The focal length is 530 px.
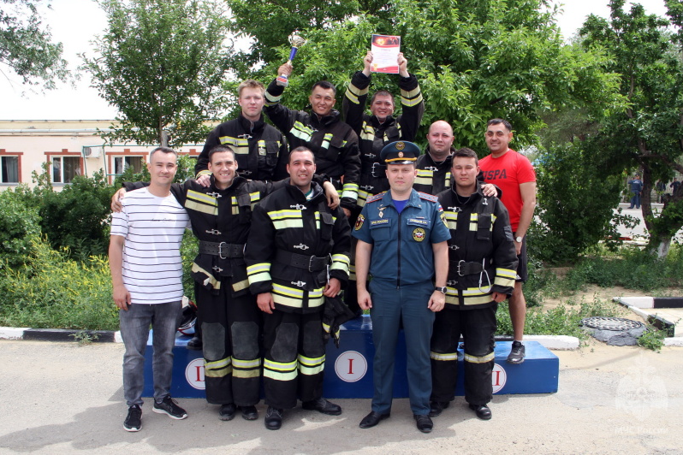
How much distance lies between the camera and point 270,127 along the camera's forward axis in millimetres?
4745

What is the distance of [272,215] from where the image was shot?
4.01 metres

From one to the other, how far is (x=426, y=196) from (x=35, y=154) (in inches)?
1105

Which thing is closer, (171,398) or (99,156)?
(171,398)

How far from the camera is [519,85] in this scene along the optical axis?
783 cm

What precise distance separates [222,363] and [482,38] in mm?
6370

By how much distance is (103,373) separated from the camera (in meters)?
5.26

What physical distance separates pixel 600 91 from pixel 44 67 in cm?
1141

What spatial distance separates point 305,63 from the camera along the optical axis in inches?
314

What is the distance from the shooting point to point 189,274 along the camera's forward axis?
6.85 meters

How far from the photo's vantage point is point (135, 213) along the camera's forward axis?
397cm

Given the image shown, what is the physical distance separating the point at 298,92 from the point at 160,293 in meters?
4.80

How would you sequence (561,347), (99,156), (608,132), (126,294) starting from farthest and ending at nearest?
(99,156) → (608,132) → (561,347) → (126,294)

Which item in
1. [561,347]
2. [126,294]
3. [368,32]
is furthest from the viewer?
[368,32]

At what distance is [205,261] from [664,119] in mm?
8643

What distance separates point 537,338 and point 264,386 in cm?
333

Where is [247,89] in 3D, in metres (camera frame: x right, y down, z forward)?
(-0.80, -1.19, 4.53)

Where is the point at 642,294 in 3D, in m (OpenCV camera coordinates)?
(4.71, 1.05, 8.28)

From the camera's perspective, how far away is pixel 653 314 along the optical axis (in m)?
7.30

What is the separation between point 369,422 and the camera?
13.4ft

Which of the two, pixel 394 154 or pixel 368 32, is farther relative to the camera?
pixel 368 32

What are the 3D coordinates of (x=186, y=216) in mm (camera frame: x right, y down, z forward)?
(-1224, -84, 4164)
